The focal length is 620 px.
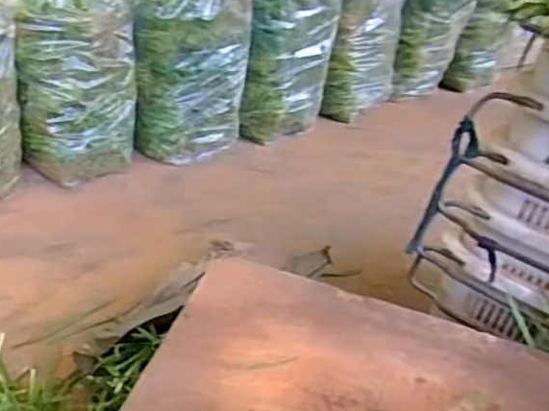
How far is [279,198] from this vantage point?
1534 millimetres

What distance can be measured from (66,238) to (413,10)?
4.571 ft

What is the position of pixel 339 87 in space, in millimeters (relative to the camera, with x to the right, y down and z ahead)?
(180, -361, 2097)

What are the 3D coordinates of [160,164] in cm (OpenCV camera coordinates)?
(-32.3, -11.3, 171.6)

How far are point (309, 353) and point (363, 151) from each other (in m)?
1.532

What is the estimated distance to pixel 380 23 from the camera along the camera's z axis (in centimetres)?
205.8

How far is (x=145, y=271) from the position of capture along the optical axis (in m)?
1.343

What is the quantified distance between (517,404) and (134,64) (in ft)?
3.920

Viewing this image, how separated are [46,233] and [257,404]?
0.966 meters

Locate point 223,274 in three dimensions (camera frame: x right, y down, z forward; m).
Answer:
(-0.066, 0.085, 0.767)

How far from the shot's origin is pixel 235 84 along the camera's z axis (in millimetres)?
1714

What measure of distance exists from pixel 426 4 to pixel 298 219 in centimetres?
105.7

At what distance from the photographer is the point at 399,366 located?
2.294ft

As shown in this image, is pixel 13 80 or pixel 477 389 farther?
pixel 13 80

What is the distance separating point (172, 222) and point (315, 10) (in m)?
0.737

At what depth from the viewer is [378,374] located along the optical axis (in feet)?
2.248

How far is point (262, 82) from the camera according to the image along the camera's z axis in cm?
185.8

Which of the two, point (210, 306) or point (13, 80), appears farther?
point (13, 80)

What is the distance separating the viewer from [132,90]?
1.579 metres

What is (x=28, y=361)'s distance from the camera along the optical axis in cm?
102.6
